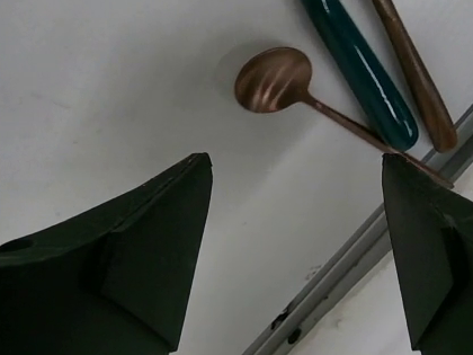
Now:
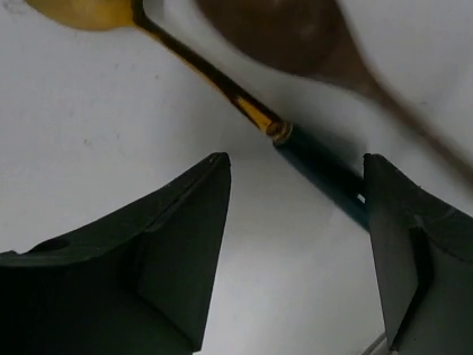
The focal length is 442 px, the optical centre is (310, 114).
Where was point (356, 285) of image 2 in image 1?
[331, 185]
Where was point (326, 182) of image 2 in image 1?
[337, 42]
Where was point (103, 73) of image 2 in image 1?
out of view
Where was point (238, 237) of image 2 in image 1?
[226, 115]
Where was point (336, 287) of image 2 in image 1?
[311, 187]
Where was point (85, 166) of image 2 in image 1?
[74, 3]
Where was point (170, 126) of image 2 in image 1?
out of view
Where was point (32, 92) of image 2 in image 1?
out of view
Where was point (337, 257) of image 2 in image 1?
[320, 149]
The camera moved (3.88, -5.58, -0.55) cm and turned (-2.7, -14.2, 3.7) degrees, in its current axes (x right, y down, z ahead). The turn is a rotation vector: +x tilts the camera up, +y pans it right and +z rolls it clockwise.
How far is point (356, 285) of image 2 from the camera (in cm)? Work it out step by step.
In image 1: (331, 185)
Lens distortion: small
Without the rotation = (331, 185) rotated by (2.7, 14.2, -3.7) degrees = (448, 161)
Disparity in y = 161 - 285 = -124 px
Pixels from centre = 161 - 114 = 47 px
Depth = (focal length × move down - pixels from centre × move ahead) / disparity = (442 × (-5.58) - 47 × (-0.55)) / (-124) = (-2466.36 - (-25.85)) / (-124) = -2440.51 / (-124) = 19.7 cm
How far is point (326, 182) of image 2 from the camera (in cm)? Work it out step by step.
In image 1: (337, 42)
Lens distortion: small
Without the rotation = (337, 42) rotated by (2.7, 14.2, -3.7) degrees = (446, 11)
Disparity in y = 11 - 182 = -171 px
Pixels from centre = 11 - 114 = -103 px
Depth = (focal length × move down - pixels from centre × move ahead) / disparity = (442 × (-5.58) - (-103) × (-0.55)) / (-171) = (-2466.36 - 56.65) / (-171) = -2523.01 / (-171) = 14.8 cm
